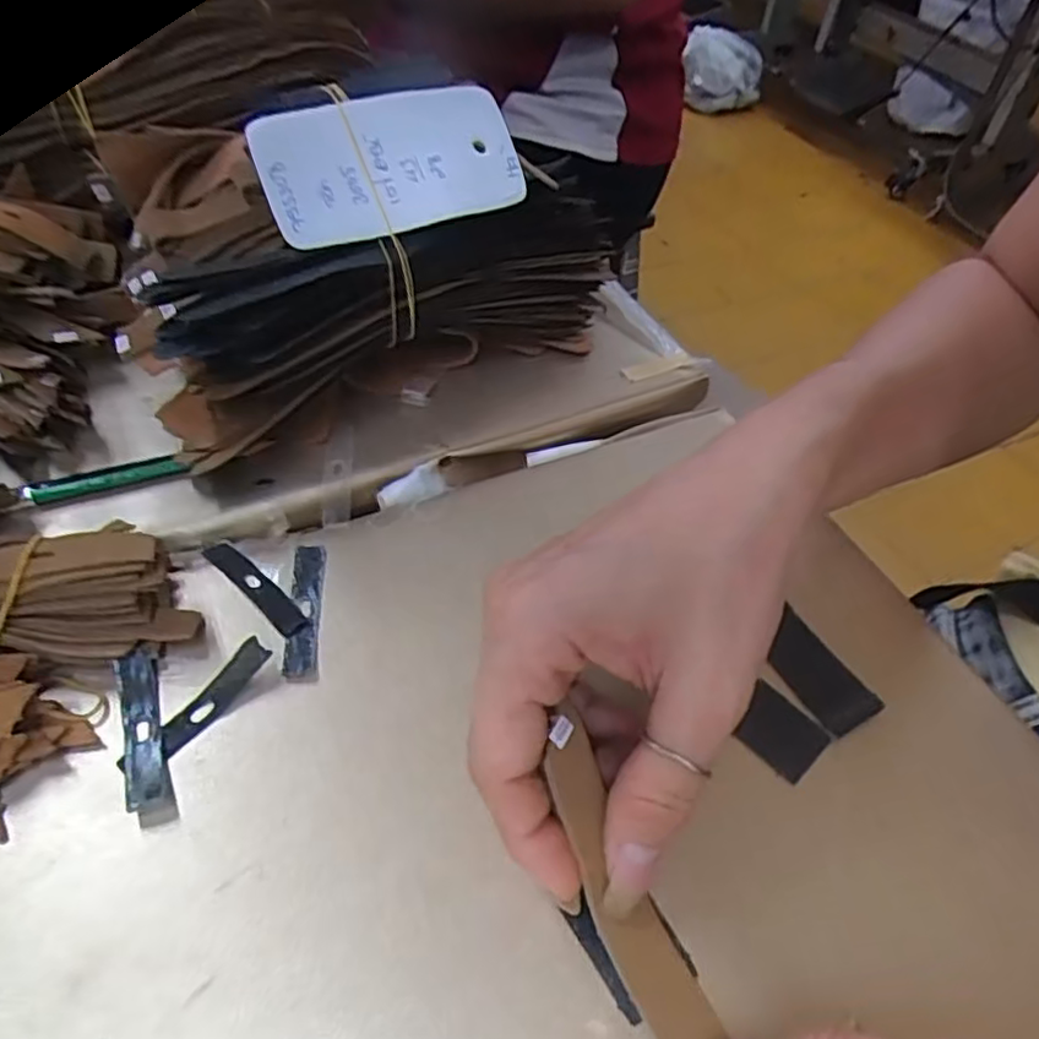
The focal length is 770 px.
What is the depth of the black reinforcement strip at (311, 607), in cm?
26.6
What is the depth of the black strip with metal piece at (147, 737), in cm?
23.0
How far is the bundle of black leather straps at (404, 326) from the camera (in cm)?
32.5
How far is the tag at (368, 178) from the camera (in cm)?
30.5
